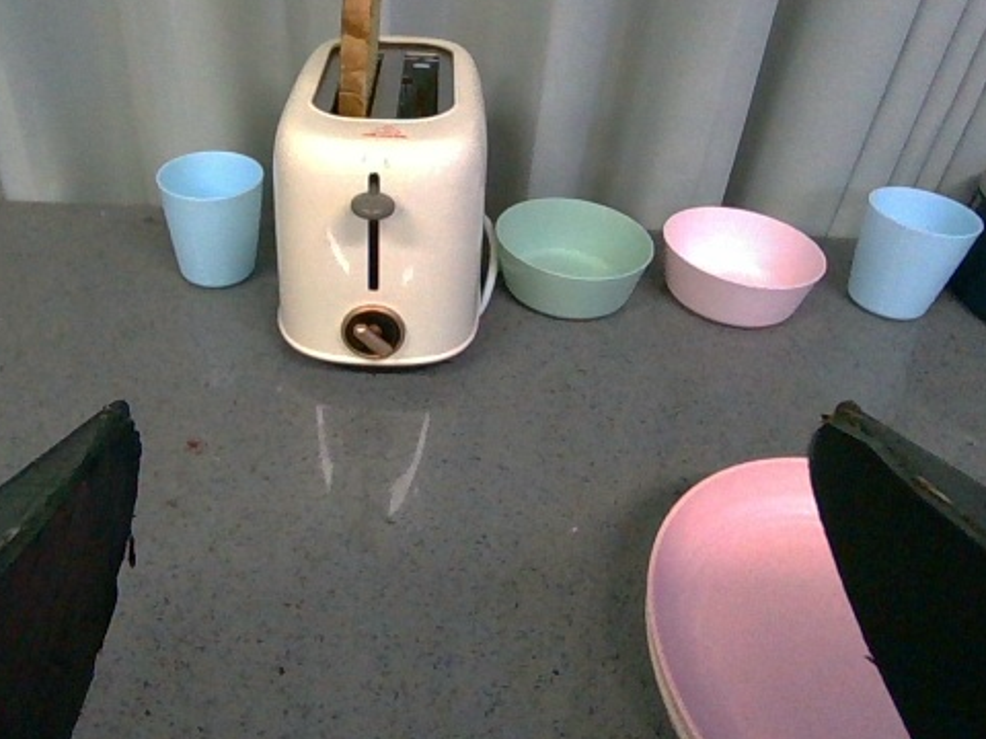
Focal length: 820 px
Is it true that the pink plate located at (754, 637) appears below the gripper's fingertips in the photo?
yes

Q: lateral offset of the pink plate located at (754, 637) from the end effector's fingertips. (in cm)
16 cm right

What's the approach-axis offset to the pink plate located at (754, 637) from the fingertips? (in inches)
6 in

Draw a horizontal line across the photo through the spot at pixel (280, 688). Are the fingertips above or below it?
above

